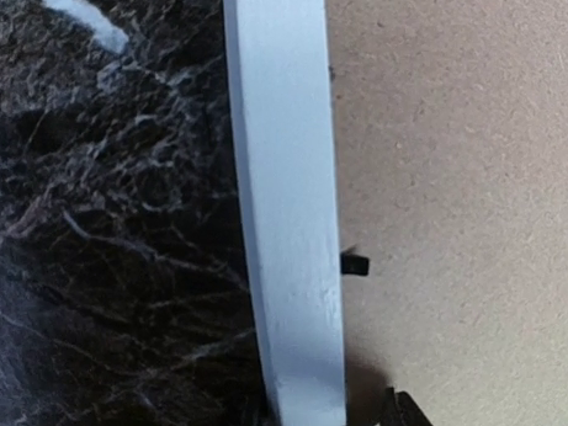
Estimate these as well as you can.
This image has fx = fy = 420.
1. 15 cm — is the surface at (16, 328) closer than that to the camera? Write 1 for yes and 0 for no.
1
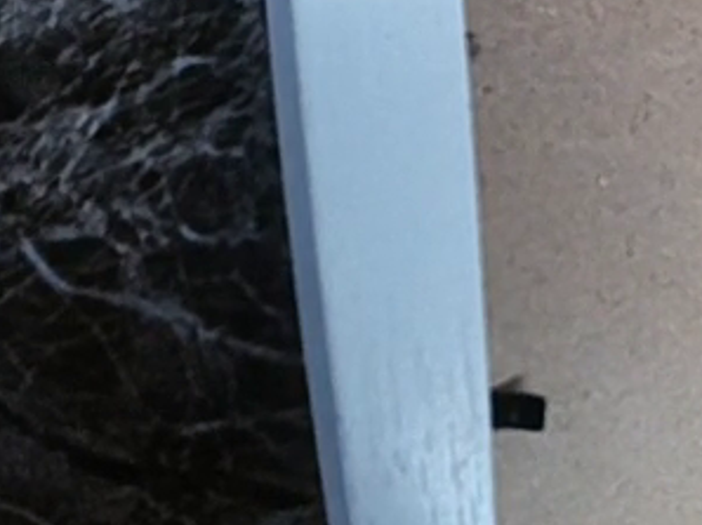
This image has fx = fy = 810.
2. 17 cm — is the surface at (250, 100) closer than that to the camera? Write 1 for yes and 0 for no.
1
